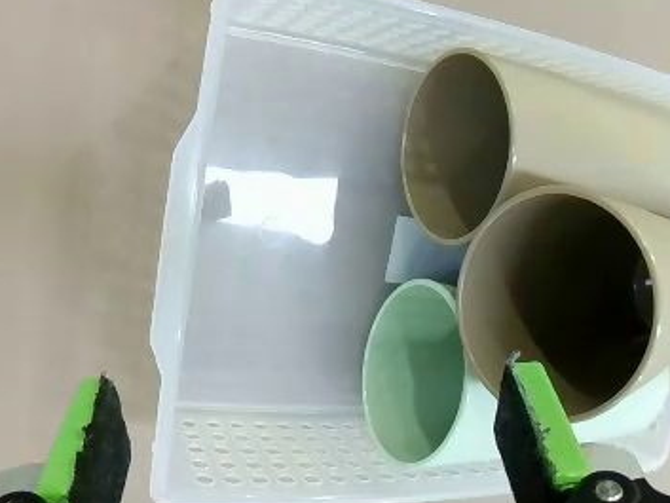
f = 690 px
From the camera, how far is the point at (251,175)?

Around 11.3 in.

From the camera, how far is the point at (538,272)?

Around 10.3 in.

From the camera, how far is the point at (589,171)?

Around 9.7 in.

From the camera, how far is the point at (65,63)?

Around 10.3 in.

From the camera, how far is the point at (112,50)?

Around 10.4 in.

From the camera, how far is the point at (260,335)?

Around 12.0 in.

